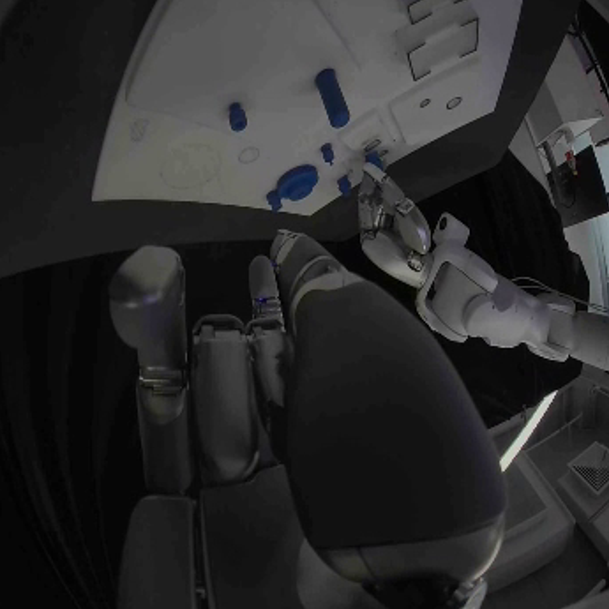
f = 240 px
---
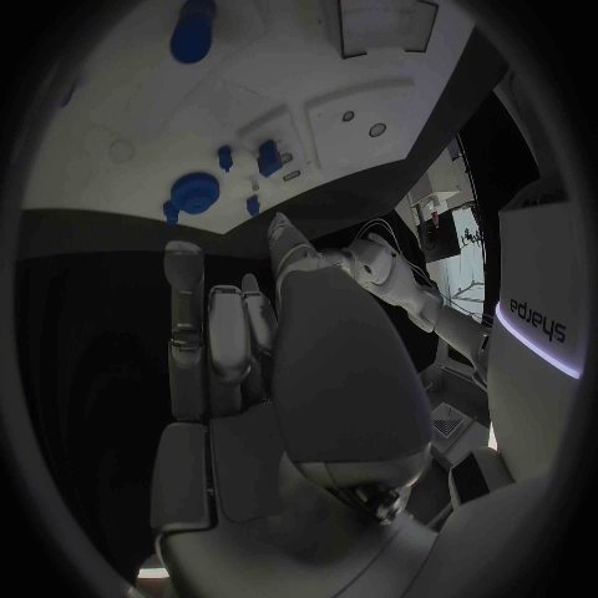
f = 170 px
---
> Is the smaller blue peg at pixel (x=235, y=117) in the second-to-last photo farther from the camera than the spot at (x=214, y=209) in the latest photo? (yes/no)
No
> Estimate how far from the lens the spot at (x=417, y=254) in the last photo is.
45.2 inches
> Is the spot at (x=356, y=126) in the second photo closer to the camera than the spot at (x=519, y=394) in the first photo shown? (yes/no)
Yes
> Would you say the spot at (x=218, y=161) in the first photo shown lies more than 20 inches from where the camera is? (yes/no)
No
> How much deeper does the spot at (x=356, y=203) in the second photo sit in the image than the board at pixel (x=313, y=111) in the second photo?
11.4 inches
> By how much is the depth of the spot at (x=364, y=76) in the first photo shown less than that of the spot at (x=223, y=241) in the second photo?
8.3 inches
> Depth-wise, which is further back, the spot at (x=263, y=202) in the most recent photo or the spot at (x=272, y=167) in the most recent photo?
The spot at (x=263, y=202) in the most recent photo
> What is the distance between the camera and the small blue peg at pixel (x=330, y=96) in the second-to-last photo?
5.9 inches
